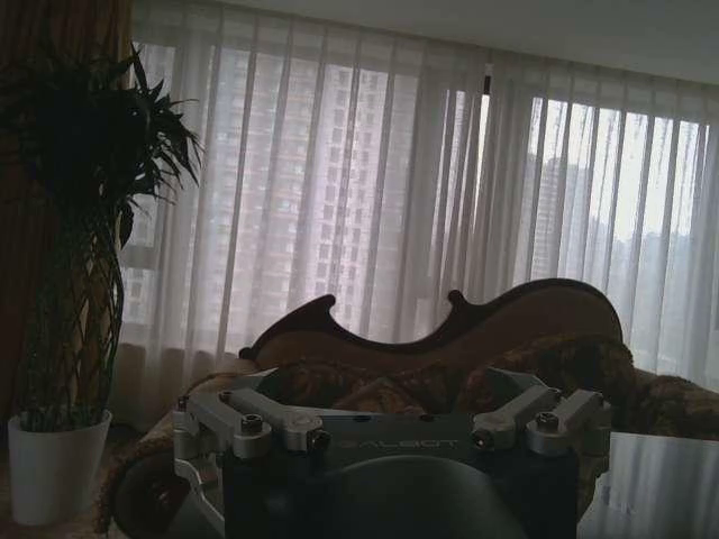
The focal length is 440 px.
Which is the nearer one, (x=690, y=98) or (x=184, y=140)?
(x=184, y=140)

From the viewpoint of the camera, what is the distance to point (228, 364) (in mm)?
1713

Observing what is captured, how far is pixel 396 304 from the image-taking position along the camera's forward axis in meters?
2.48

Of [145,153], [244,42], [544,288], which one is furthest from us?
[244,42]

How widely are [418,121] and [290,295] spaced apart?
1.20 meters

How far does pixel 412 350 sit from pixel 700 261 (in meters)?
2.06

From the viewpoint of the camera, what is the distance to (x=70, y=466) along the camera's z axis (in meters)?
1.56

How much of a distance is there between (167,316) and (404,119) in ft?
5.52

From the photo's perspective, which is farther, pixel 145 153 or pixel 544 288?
pixel 544 288

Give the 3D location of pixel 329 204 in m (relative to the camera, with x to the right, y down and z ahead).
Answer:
(-0.178, -0.384, 2.430)

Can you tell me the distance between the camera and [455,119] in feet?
8.24

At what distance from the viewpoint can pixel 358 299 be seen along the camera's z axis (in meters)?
2.45

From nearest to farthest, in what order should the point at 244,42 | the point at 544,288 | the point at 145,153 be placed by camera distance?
the point at 145,153 < the point at 544,288 < the point at 244,42

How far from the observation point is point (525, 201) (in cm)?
257.5

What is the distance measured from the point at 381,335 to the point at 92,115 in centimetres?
166.3

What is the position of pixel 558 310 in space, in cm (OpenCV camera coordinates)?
(84.7, 15.3, 190.6)

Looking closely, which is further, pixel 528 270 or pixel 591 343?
pixel 528 270

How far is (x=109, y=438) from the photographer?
2.20 m

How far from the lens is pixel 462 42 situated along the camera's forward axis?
2332 millimetres

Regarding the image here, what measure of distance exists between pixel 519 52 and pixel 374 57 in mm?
778

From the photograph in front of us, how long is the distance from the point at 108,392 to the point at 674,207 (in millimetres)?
3163

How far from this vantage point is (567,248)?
2.60 meters

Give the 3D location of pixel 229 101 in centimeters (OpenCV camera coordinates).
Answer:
(-71.1, -93.1, 236.8)
